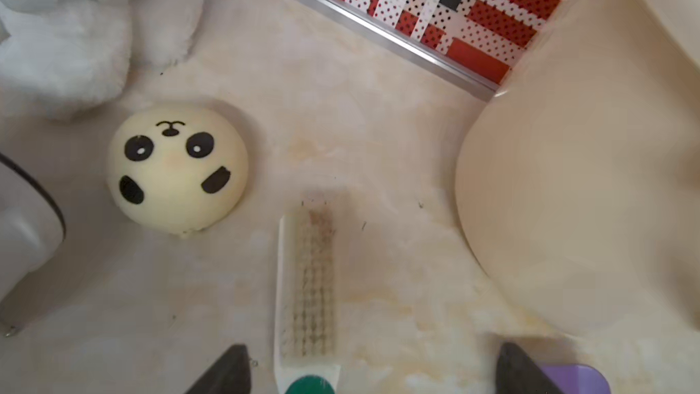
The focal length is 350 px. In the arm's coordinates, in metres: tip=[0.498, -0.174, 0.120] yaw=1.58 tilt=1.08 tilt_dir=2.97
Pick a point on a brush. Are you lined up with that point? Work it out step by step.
Brush: pixel (307, 316)
Where the gripper would land if lowered straight down: (309, 381)
Gap right in the image ≈ -0.002 m
Gap up in the image ≈ 0.031 m
Image right, in the arm's axes = (cos(yaw), sin(yaw)) = (cos(1.58), sin(1.58)) = (-0.009, 1.000)
Image up, in the arm's axes = (-sin(yaw), cos(yaw)) = (-1.000, -0.009)
Move = gap right · image right + gap up · image up = -0.002 · (-0.009, 1.000) + 0.031 · (-1.000, -0.009) = (-0.031, -0.002) m
Target = tip + move = (0.498, -0.174) + (-0.031, -0.002) = (0.467, -0.176) m
Distance to move = √((-0.031)² + (-0.002)²) = 0.031 m
Lined up (within 0.02 m)? 0.031 ≥ 0.02, so no
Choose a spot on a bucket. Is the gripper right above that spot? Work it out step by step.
Bucket: pixel (592, 181)
Where the gripper would land if lowered straight down: (309, 381)
Gap right in the image ≈ 0.092 m
Gap up in the image ≈ 0.063 m
Image right, in the arm's axes = (cos(yaw), sin(yaw)) = (cos(1.58), sin(1.58)) = (-0.009, 1.000)
Image up, in the arm's axes = (-sin(yaw), cos(yaw)) = (-1.000, -0.009)
Move = gap right · image right + gap up · image up = 0.092 · (-0.009, 1.000) + 0.063 · (-1.000, -0.009) = (-0.064, 0.091) m
Target = tip + move = (0.498, -0.174) + (-0.064, 0.091) = (0.434, -0.083) m
Distance to move = √((-0.064)² + 0.091²) = 0.111 m
Lined up (within 0.02 m)? 0.111 ≥ 0.02, so no
